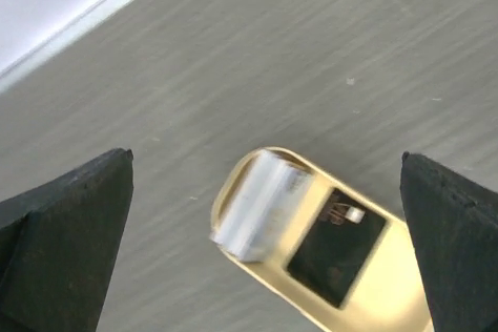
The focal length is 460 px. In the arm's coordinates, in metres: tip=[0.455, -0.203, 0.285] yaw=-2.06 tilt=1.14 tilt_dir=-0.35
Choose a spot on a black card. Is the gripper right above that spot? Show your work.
Black card: at (327, 262)
Going straight down, the gripper lands at: (352, 191)
Gap right in the image ≈ -0.029 m
Gap up in the image ≈ -0.057 m
Image right, in the arm's axes = (cos(yaw), sin(yaw)) = (cos(-2.06), sin(-2.06)) = (-0.470, -0.883)
Image up, in the arm's axes = (-sin(yaw), cos(yaw)) = (0.883, -0.470)
Move = gap right × image right + gap up × image up = -0.029 × (-0.470, -0.883) + (-0.057) × (0.883, -0.470) = (-0.037, 0.052) m
Goal = tip + move = (0.455, -0.203) + (-0.037, 0.052) = (0.418, -0.151) m
Length of the move = √((-0.037)² + 0.052²) = 0.064 m
Lined up (within 0.02 m)? 0.064 ≥ 0.02, so no
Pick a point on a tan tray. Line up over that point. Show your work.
Tan tray: at (379, 322)
Going straight down, the gripper lands at: (352, 191)
Gap right in the image ≈ 0.013 m
Gap up in the image ≈ -0.103 m
Image right, in the arm's axes = (cos(yaw), sin(yaw)) = (cos(-2.06), sin(-2.06)) = (-0.470, -0.883)
Image up, in the arm's axes = (-sin(yaw), cos(yaw)) = (0.883, -0.470)
Move = gap right × image right + gap up × image up = 0.013 × (-0.470, -0.883) + (-0.103) × (0.883, -0.470) = (-0.097, 0.037) m
Goal = tip + move = (0.455, -0.203) + (-0.097, 0.037) = (0.358, -0.166) m
Length of the move = √((-0.097)² + 0.037²) = 0.104 m
Already lined up (within 0.02 m)? 0.104 ≥ 0.02, so no
